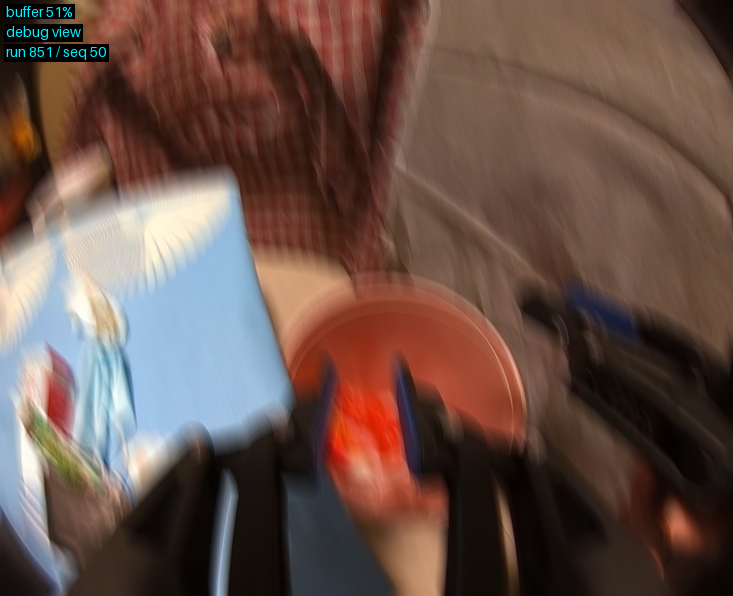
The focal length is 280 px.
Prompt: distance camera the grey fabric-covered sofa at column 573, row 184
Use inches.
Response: Roughly 7.3 inches.

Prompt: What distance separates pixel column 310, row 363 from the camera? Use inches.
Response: The camera is 11.8 inches from pixel column 310, row 363.

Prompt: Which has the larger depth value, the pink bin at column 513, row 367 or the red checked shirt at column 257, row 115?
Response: It would be the red checked shirt.

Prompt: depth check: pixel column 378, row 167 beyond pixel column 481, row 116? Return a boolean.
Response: true

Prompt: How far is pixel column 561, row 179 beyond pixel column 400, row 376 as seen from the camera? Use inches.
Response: Something like 3.4 inches.

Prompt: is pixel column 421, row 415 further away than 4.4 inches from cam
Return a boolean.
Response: false

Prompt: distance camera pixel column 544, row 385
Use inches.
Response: 10.4 inches from the camera.

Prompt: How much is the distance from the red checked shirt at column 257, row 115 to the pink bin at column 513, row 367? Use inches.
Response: They're about 23.3 inches apart.

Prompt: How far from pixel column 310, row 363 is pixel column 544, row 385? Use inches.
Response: Best guess: 10.5 inches.

